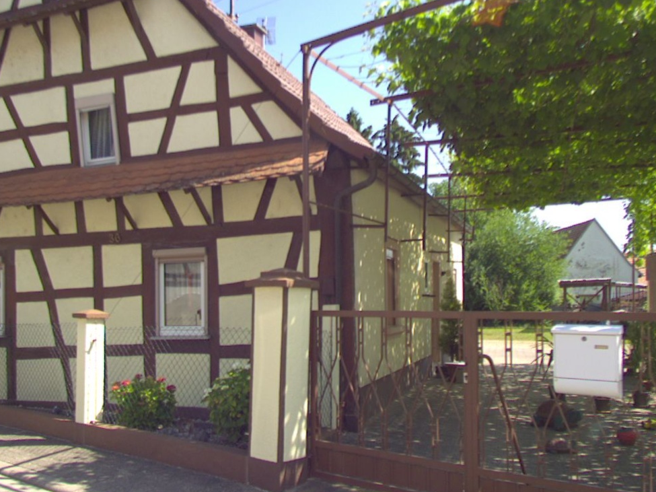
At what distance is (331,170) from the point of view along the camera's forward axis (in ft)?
24.9

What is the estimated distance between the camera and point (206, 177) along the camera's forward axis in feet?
25.5

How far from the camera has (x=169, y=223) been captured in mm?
8363

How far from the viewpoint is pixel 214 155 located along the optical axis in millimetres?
8091

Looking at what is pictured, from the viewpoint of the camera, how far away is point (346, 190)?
25.4 feet

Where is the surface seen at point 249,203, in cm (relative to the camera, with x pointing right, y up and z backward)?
(-96, 49, -803)

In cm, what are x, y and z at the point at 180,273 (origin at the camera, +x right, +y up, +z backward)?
(-193, -35, -863)

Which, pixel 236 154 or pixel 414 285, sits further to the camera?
pixel 414 285

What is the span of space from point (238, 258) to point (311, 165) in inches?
58.8

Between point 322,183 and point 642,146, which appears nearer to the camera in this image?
point 322,183

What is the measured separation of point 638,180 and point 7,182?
1099cm

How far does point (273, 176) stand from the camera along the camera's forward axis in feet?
24.2

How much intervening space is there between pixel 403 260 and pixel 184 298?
11.7 feet

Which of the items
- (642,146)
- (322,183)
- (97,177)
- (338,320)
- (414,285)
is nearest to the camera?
(338,320)

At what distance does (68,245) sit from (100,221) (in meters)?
0.64

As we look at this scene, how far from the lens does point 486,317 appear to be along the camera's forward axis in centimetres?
466

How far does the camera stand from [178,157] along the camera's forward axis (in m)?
8.25

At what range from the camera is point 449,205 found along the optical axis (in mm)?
12853

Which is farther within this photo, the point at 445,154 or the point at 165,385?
the point at 445,154

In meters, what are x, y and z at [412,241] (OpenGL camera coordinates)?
(1.37, 0.07, -11.26)

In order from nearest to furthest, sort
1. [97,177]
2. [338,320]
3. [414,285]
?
[338,320], [97,177], [414,285]

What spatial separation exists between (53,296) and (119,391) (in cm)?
244

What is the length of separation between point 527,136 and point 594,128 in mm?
803
